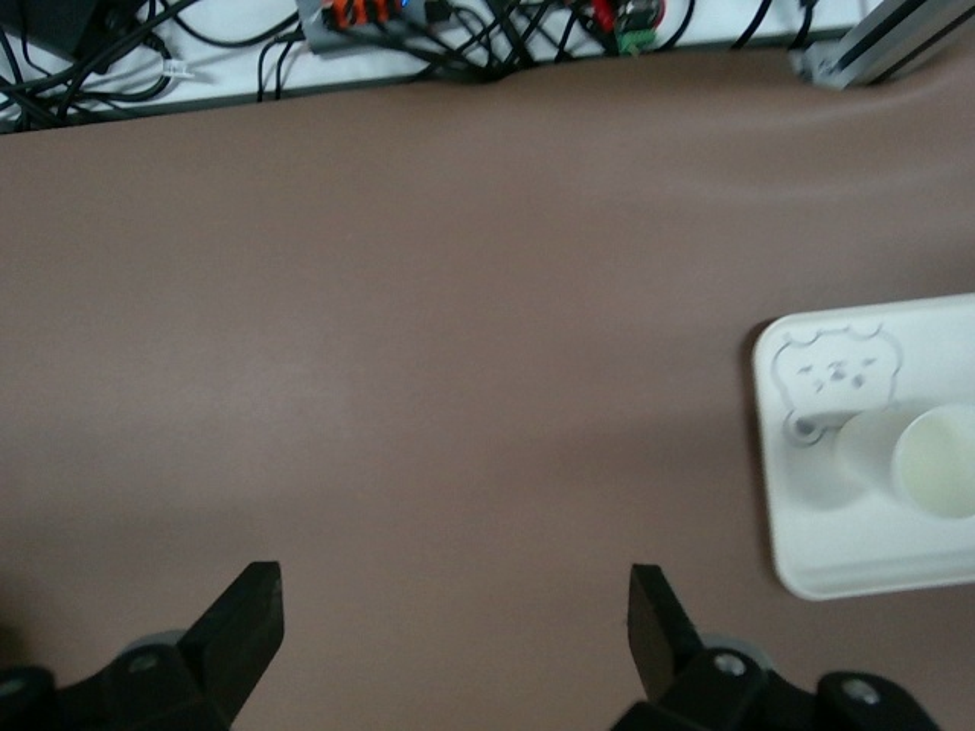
(1) Is the white cup seen at 911,453 right of the gripper or left of it? Tell me briefly.
Solution: Right!
(2) Tell me the distance from the viewpoint to the white cup seen at 911,453. Round it. Tell me briefly.
Solution: About 0.38 m from the camera.
